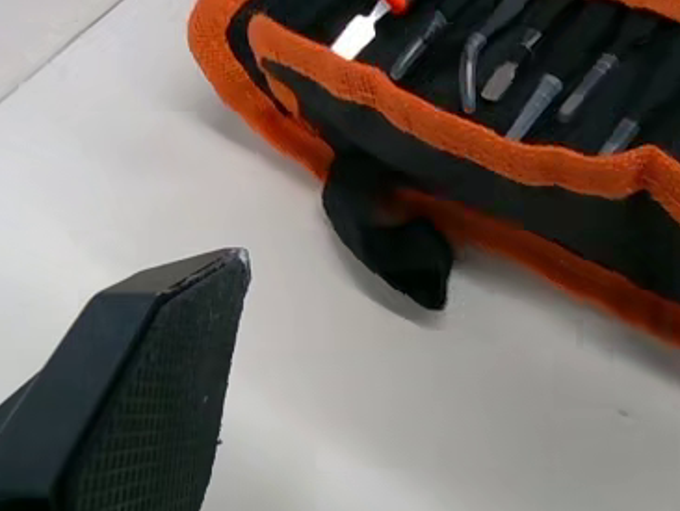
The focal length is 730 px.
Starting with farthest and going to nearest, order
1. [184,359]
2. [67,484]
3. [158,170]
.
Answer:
[158,170] > [184,359] > [67,484]

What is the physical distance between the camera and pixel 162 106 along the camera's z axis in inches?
8.50

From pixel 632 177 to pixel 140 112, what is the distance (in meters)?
0.145

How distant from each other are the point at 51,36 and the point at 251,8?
84mm

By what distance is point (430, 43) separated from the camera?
0.207 metres

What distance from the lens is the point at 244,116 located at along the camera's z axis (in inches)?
8.07

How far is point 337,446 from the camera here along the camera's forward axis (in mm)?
152

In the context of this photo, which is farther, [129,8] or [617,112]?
[129,8]

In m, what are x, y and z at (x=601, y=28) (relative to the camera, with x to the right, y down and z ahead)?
(0.076, -0.066, 0.201)

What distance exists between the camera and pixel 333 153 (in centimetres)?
19.3

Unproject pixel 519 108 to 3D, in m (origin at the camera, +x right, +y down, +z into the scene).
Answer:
(0.049, -0.040, 0.193)

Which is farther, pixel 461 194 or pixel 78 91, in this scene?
pixel 78 91

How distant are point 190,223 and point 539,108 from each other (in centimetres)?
9.7

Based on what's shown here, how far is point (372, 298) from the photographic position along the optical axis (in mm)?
170

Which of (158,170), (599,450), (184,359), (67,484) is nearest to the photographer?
(67,484)

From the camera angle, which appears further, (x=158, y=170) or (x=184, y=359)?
(x=158, y=170)

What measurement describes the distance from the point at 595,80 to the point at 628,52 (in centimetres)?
1.5

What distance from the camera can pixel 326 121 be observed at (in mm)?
185

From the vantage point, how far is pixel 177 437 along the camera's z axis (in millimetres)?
80

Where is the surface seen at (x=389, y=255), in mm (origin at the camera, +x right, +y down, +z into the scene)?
(12, 0, 174)

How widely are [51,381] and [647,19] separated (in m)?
0.191

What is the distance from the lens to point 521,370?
0.510 ft

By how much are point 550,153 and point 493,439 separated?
0.059 metres
